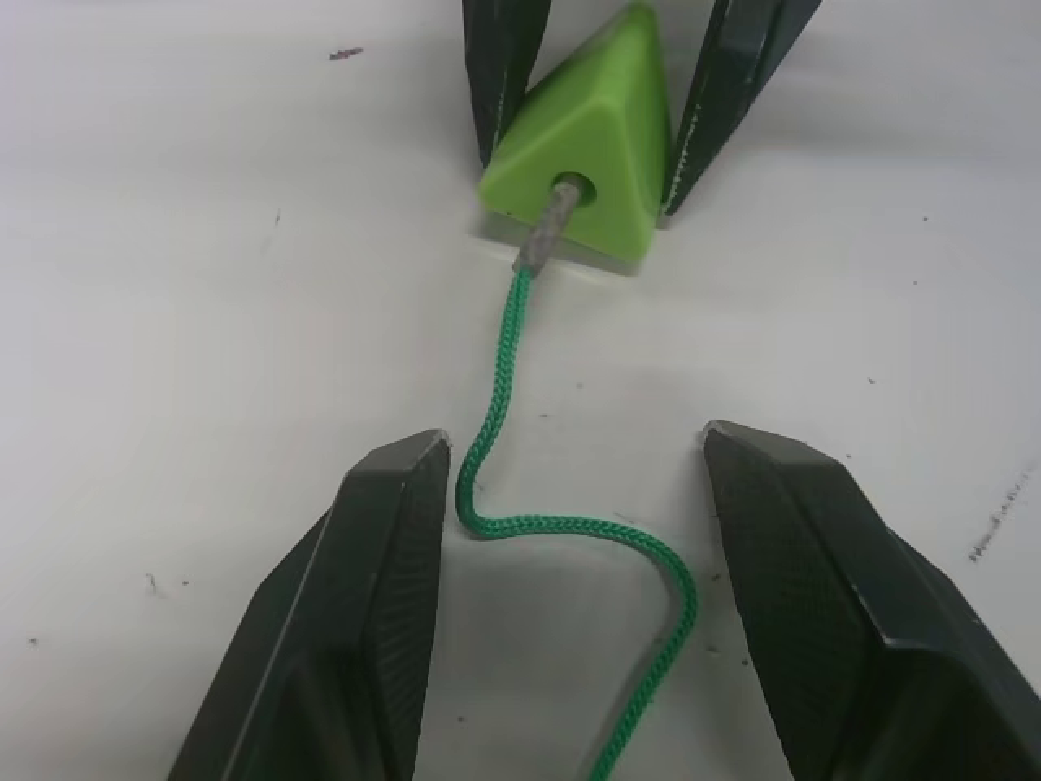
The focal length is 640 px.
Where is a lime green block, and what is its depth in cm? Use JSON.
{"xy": [594, 121], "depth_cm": 9.4}
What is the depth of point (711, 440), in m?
0.09
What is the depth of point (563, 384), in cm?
10.8
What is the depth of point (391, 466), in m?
0.08
